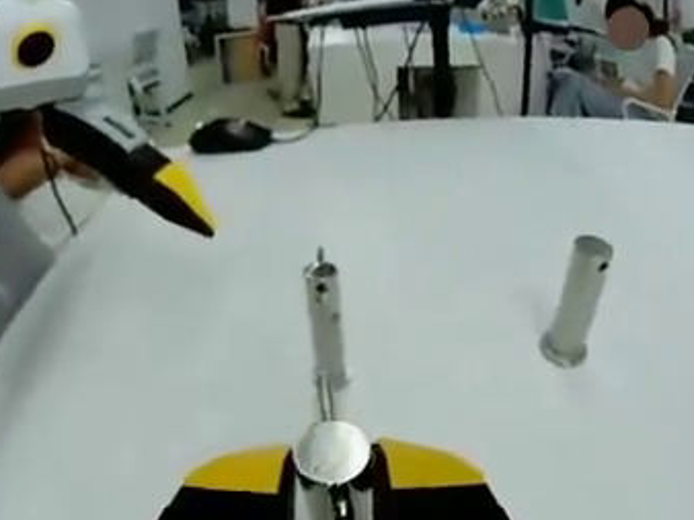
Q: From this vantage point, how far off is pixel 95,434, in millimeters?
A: 174 mm
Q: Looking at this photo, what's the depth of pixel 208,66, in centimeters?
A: 477.5 cm
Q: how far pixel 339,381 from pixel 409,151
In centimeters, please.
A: 33.6 cm
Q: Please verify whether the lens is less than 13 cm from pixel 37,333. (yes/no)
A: no
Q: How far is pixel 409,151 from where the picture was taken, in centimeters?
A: 47.4 cm
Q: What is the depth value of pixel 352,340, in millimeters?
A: 228 mm
